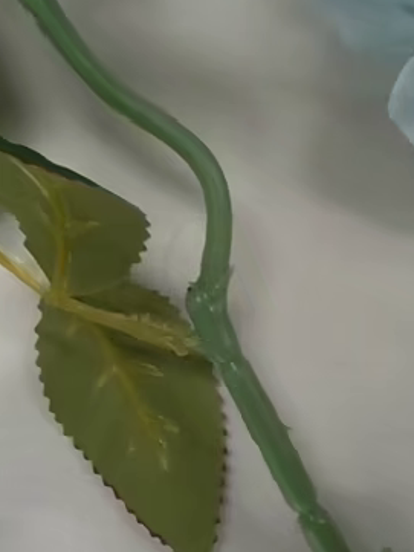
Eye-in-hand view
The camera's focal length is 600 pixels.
what is distance of point (x=236, y=522) to the camera
Give it in m. Answer: 0.125 metres
What's the distance from my viewpoint to point (x=364, y=379) (m)? Answer: 0.125 metres
Give me the range from the camera to point (x=375, y=418). Give it in m. Answer: 0.125 metres
how far away is point (x=245, y=332) from the camera in this shot
Give it in m. Answer: 0.126 metres
